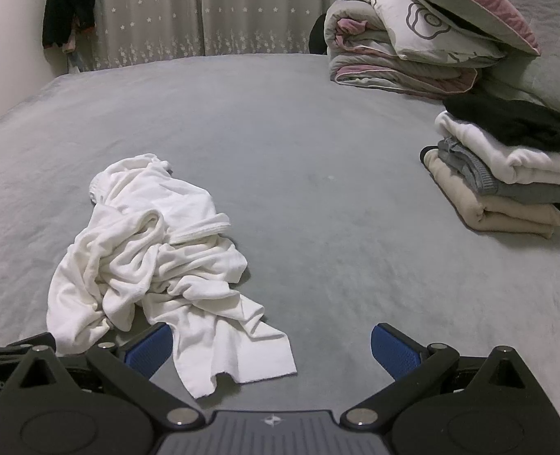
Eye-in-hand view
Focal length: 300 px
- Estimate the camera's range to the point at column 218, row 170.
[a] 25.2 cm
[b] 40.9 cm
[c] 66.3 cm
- [b] 40.9 cm
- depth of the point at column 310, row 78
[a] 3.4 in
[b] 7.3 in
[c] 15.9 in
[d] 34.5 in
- [d] 34.5 in
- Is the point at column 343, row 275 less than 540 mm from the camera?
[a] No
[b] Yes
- [b] Yes
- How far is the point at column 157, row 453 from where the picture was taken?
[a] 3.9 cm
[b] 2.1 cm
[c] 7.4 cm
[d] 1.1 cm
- [a] 3.9 cm
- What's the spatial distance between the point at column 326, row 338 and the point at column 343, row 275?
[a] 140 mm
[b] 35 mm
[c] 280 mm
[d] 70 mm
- [d] 70 mm
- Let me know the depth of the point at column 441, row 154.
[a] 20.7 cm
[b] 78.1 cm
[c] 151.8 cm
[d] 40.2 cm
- [d] 40.2 cm
